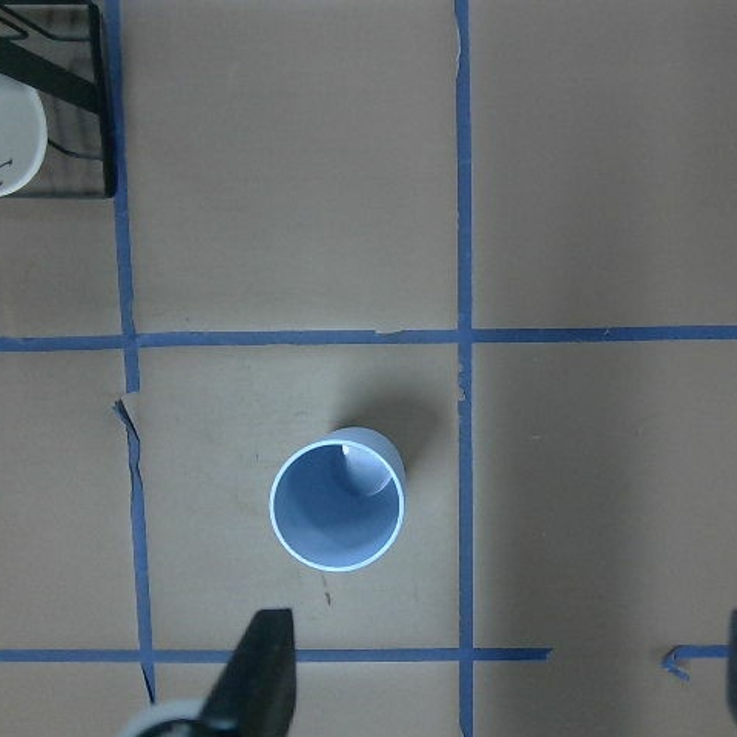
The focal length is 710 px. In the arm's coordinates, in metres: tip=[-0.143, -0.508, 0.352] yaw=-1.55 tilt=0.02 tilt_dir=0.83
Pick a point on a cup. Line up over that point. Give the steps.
Cup: at (340, 490)
Spot straight below the gripper: (473, 403)
Gap right in the image: about -0.098 m
Gap up in the image: about -0.064 m
Image right, in the arm's axes = (cos(yaw), sin(yaw)) = (cos(-1.55), sin(-1.55)) = (0.021, -1.000)
Image up, in the arm's axes = (-sin(yaw), cos(yaw)) = (1.000, 0.021)
Move = gap right * image right + gap up * image up = -0.098 * (0.021, -1.000) + (-0.064) * (1.000, 0.021) = (-0.066, 0.097) m
New position = tip + move = (-0.143, -0.508) + (-0.066, 0.097) = (-0.209, -0.411) m
Distance to move = sqrt((-0.066)^2 + 0.097^2) = 0.117 m
Lined up to begin with (within 0.02 m)? 0.117 >= 0.02, so no
